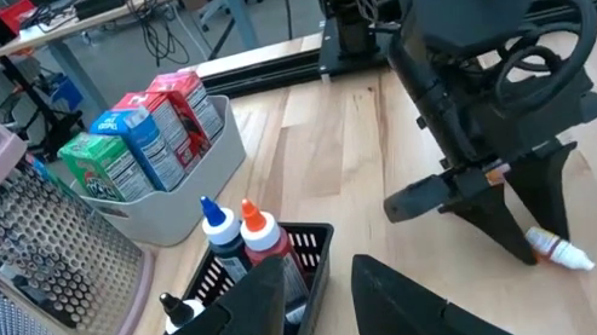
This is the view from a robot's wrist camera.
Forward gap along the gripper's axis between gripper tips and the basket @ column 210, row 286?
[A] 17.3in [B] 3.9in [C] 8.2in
C
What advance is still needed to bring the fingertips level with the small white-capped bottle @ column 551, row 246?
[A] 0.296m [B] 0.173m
B
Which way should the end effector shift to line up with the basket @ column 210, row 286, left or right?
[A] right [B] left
B
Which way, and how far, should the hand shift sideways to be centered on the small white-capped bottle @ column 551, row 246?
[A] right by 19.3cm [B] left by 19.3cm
A
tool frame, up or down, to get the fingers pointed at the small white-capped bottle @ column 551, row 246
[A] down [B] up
A
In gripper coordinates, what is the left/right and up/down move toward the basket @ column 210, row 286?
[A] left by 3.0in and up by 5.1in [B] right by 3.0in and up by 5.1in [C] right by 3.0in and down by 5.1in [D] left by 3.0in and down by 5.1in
D
